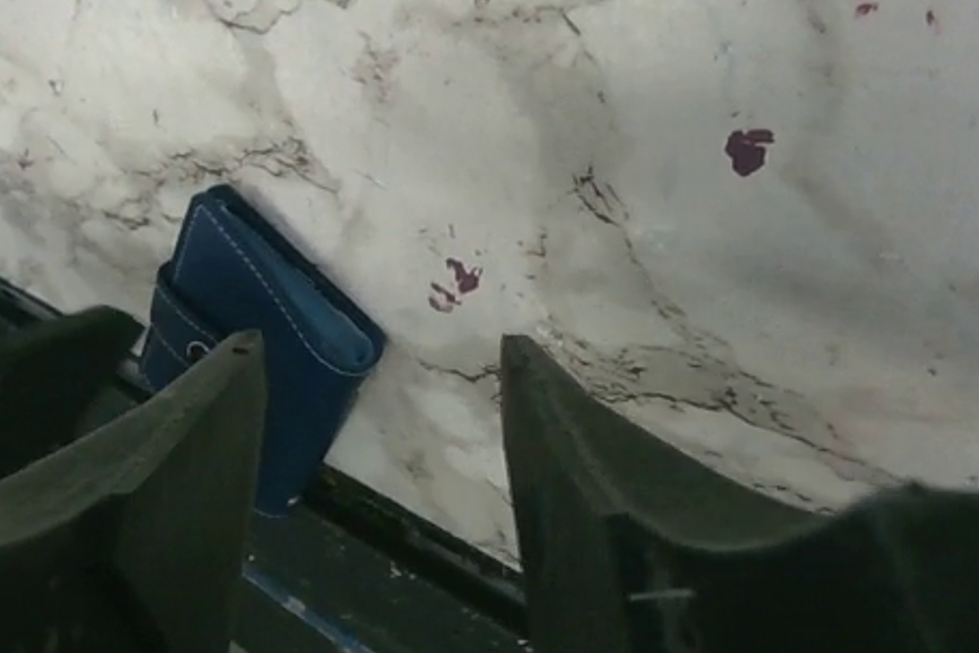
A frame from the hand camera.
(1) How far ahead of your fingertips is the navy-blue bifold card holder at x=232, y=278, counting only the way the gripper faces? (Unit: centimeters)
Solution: 7 centimeters
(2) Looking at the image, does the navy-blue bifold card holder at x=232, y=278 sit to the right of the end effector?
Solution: no
